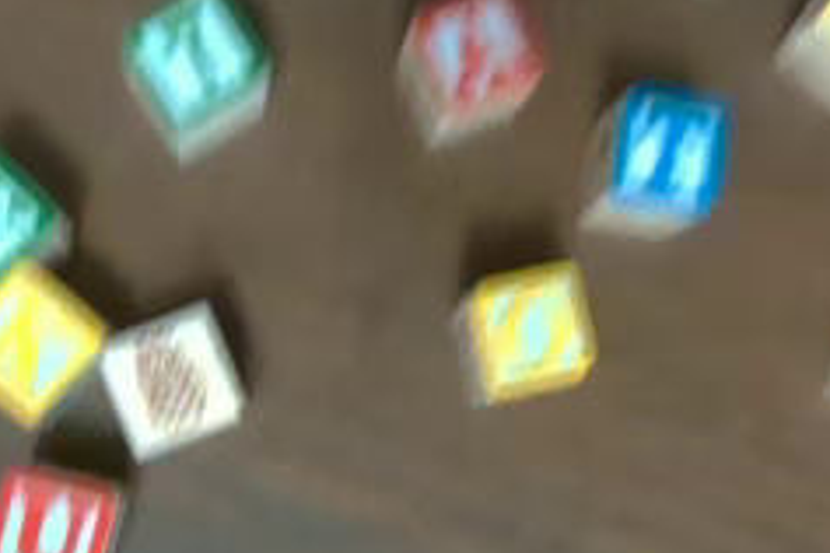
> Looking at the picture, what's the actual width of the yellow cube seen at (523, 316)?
about 3.6 cm
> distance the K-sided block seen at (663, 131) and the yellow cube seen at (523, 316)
about 6.7 cm
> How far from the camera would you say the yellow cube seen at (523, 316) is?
about 31.7 cm
